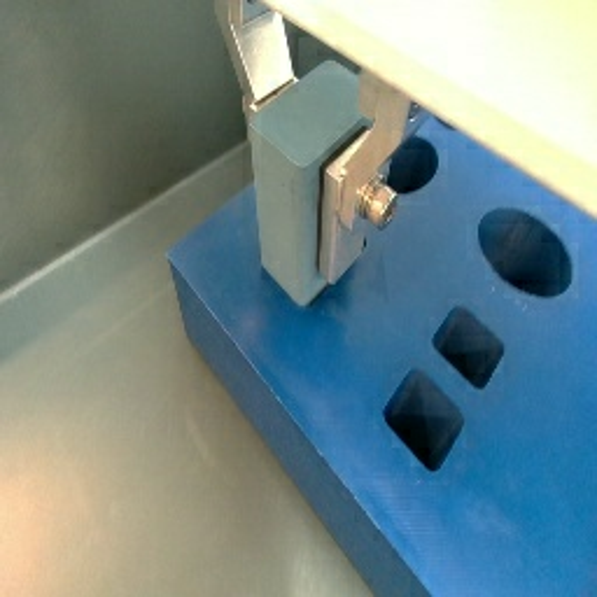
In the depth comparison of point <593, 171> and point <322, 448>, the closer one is point <593, 171>.
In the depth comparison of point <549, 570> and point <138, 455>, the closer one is point <549, 570>.
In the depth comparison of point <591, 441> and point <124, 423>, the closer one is point <591, 441>.
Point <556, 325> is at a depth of 14.7 centimeters.
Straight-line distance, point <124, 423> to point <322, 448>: 10.2 centimeters.
